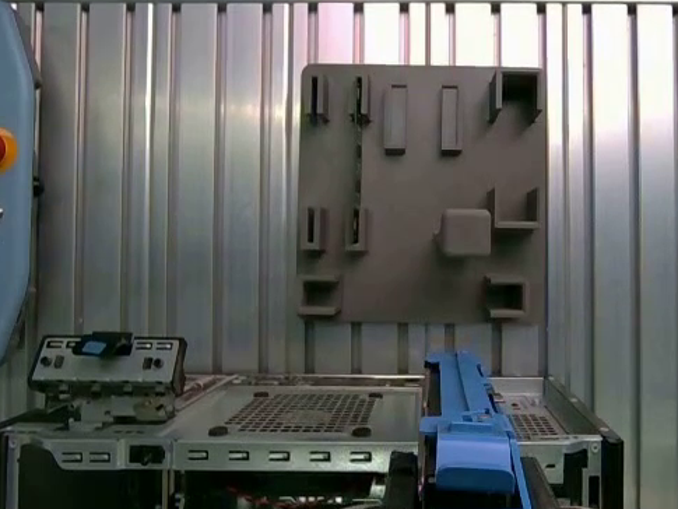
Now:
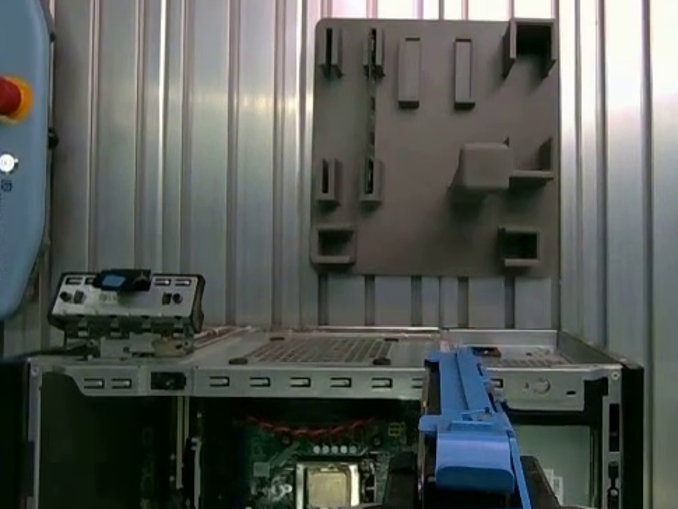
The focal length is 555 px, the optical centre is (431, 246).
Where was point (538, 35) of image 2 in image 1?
[525, 84]
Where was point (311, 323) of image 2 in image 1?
[297, 371]
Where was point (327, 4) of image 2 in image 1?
[314, 49]
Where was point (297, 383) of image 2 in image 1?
[275, 457]
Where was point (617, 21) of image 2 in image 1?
[604, 66]
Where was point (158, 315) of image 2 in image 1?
[139, 380]
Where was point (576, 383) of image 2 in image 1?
[556, 457]
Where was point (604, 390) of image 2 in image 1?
[584, 463]
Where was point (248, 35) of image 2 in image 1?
[234, 80]
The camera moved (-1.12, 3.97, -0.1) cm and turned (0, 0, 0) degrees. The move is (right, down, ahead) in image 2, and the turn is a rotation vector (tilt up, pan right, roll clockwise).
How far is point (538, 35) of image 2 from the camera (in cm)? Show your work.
In image 1: (525, 84)
Lens distortion: small
Corrected for the turn = (525, 84) rotated by (0, 0, 0) degrees = (525, 84)
Disparity in y = 84 - 35 = 49 px
Pixels from centre = 84 - 246 = -162 px
Depth = (focal length × move down - pixels from centre × move ahead) / disparity = (555 × 3.97 - (-162) × (-0.1)) / 49 = (2203.35 - 16.2) / 49 = 2187.15 / 49 = 44.6 cm
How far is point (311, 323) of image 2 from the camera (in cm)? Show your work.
In image 1: (297, 371)
Lens distortion: small
Corrected for the turn = (297, 371) rotated by (0, 0, 0) degrees = (297, 371)
Disparity in y = 371 - 323 = 48 px
Pixels from centre = 371 - 246 = 125 px
Depth = (focal length × move down - pixels from centre × move ahead) / disparity = (555 × 3.97 - 125 × (-0.1)) / 48 = (2203.35 - (-12.5)) / 48 = 2215.85 / 48 = 46.2 cm
